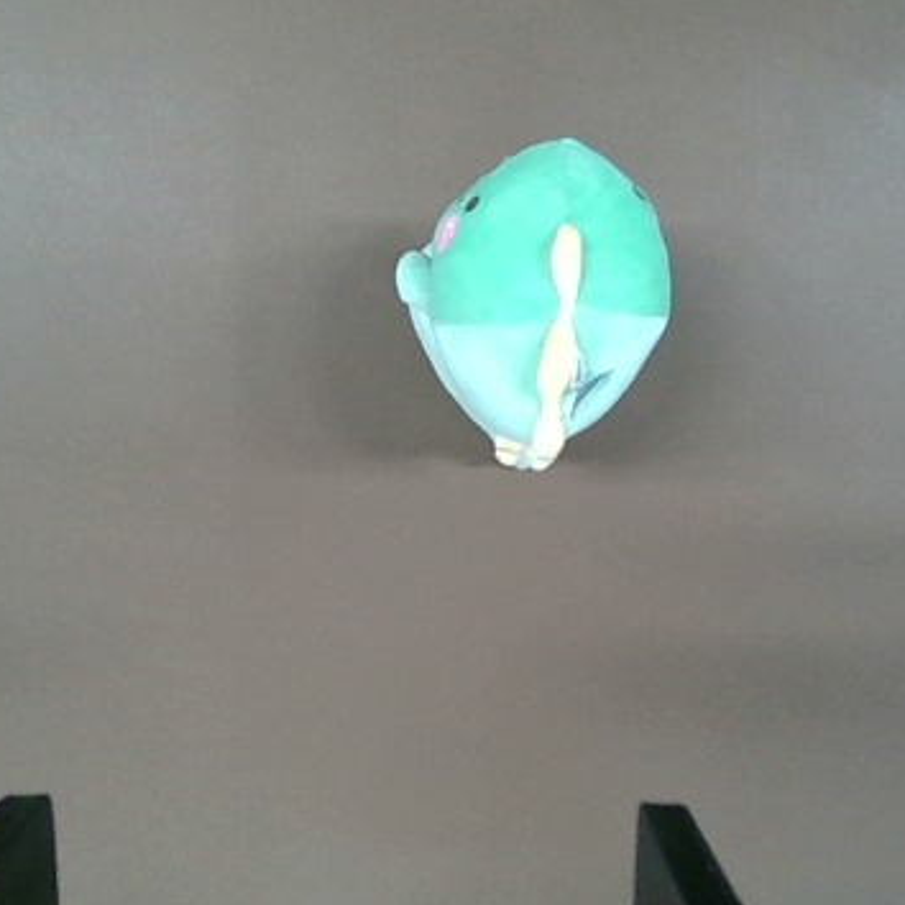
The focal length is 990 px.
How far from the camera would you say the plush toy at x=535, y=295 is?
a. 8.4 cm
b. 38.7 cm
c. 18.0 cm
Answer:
b.
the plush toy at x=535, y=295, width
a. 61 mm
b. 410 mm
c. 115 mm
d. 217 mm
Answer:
c.
